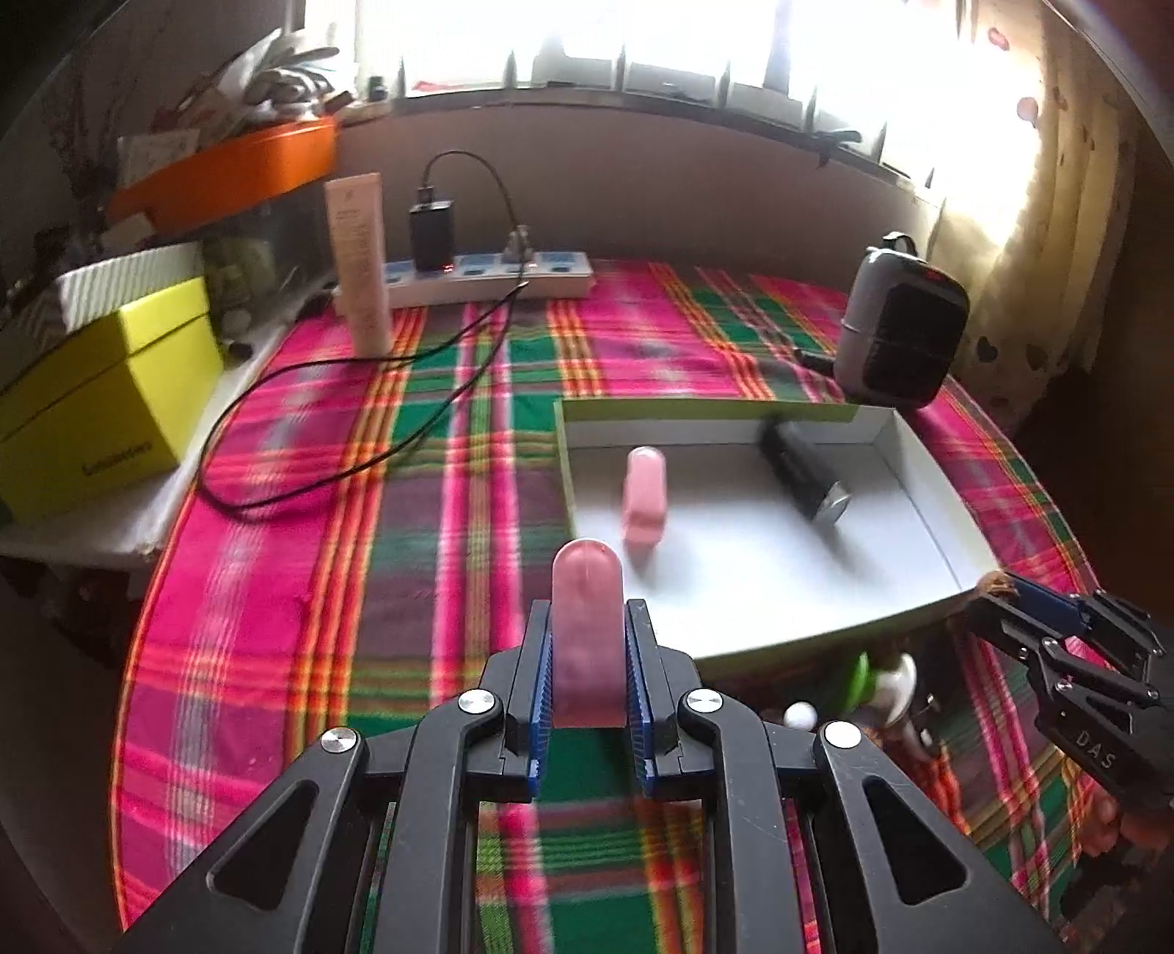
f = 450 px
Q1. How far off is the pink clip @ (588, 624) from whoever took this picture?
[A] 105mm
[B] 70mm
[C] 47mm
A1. [A]

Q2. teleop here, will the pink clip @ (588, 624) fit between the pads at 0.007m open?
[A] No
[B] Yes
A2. [A]

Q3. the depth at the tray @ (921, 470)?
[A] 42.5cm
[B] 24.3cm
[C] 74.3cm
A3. [B]

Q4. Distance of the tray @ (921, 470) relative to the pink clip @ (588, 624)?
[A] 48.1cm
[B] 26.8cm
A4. [B]

